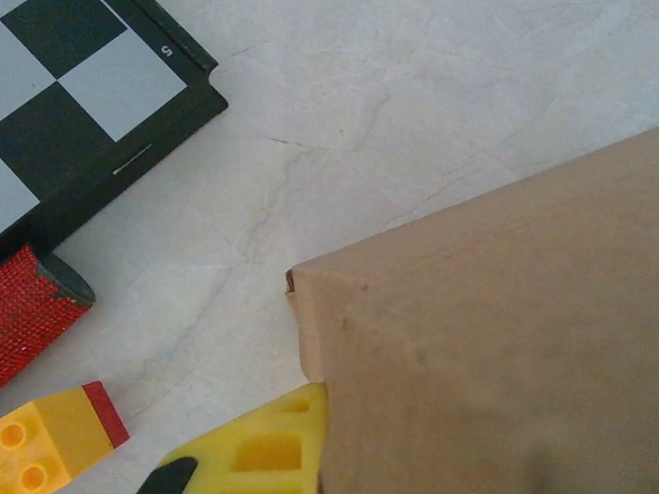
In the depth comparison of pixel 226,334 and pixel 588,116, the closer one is pixel 226,334.
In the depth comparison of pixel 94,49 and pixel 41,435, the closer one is pixel 41,435.
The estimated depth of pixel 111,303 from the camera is 8.6 inches.
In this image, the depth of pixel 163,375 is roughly 8.4 inches.
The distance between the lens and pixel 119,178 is 8.4 inches.
